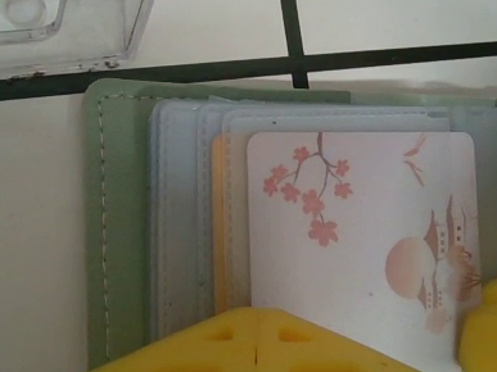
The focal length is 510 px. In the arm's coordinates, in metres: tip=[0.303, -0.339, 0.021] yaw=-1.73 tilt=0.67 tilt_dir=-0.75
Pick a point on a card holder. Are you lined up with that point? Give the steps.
Card holder: pixel (117, 225)
Spot straight below the gripper: (231, 319)
Gap right in the picture: about -0.025 m
Gap up in the picture: about 0.020 m
Picture right, in the arm's axes = (cos(yaw), sin(yaw)) = (cos(-1.73), sin(-1.73)) = (-0.159, -0.987)
Picture up, in the arm's axes = (-sin(yaw), cos(yaw)) = (0.987, -0.159)
Move = gap right * picture right + gap up * picture up = -0.025 * (-0.159, -0.987) + 0.020 * (0.987, -0.159) = (0.024, 0.021) m
Goal = tip + move = (0.303, -0.339) + (0.024, 0.021) = (0.327, -0.318) m
Length of the move = sqrt(0.024^2 + 0.021^2) = 0.032 m
Lined up (within 0.02 m)? 0.032 >= 0.02, so no
